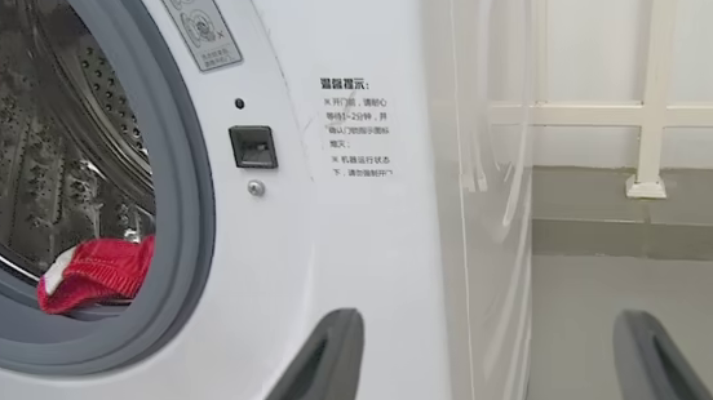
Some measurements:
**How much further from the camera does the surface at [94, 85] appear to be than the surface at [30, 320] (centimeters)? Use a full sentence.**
From the viewpoint, the surface at [94, 85] is farther than the surface at [30, 320] by approximately 21.4 centimeters.

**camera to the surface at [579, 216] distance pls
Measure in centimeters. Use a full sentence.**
Seen from the camera, the surface at [579, 216] lies at a depth of 101.9 centimeters.

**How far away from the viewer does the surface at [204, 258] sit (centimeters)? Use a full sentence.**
The surface at [204, 258] has a depth from the camera of 37.6 centimeters.

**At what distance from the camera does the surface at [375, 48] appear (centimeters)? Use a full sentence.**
The camera's distance to the surface at [375, 48] comes out to 26.6 centimeters.

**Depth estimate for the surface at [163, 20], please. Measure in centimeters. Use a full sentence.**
The camera is separated from the surface at [163, 20] by 31.6 centimeters.

